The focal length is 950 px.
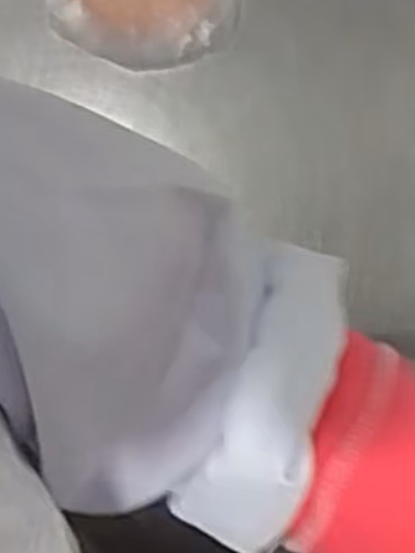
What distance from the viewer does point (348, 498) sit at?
0.338 m

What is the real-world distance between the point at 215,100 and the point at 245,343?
1.008ft

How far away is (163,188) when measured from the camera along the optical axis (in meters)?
0.330

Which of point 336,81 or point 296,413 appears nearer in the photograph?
point 296,413

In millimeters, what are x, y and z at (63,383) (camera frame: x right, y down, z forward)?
(-47, 34, 315)

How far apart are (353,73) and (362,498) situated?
1.191 feet

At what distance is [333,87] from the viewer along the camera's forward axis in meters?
0.624

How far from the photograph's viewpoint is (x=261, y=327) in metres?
0.335

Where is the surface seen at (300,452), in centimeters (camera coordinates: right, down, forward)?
(3.1, 5.8, 32.6)

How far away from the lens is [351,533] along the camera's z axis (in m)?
0.345

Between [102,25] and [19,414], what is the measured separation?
1.199 feet

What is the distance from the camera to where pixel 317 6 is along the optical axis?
2.099 feet

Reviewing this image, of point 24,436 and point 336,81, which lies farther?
point 336,81

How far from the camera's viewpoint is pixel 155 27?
0.605m

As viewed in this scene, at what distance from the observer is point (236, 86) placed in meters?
0.611

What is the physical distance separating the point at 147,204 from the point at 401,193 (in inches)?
11.79

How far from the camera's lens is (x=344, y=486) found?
13.24 inches

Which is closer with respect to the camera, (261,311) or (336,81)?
(261,311)

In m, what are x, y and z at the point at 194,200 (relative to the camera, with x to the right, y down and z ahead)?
(-0.005, -0.027, 0.333)

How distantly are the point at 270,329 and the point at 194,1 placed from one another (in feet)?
1.062

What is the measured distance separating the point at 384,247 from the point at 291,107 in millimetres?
113
